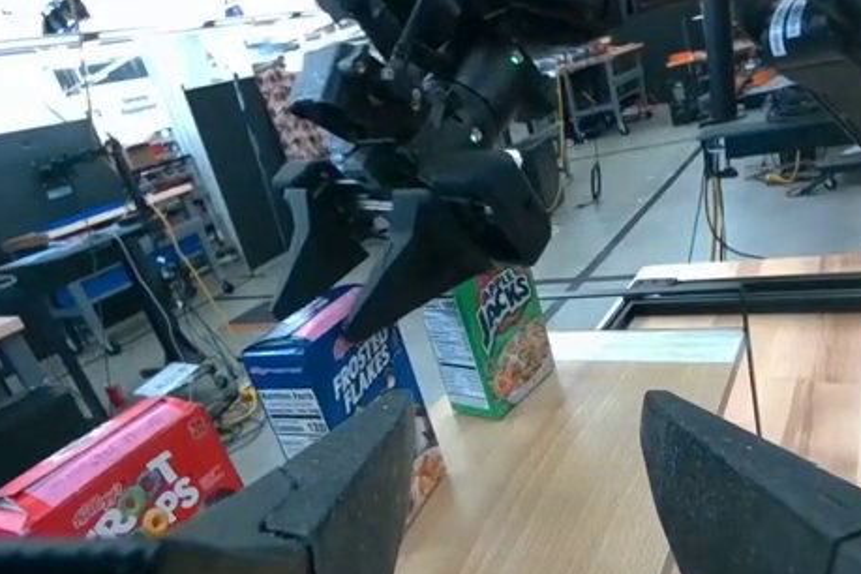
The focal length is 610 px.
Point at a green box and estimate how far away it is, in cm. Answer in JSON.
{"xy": [488, 332], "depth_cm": 39.1}
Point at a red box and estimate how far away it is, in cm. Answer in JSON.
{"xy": [128, 481], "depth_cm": 21.7}
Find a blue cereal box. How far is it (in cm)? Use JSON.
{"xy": [321, 376], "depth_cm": 28.0}
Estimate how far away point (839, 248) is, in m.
2.889
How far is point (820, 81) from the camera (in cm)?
50.1
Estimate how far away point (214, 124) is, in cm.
509.6
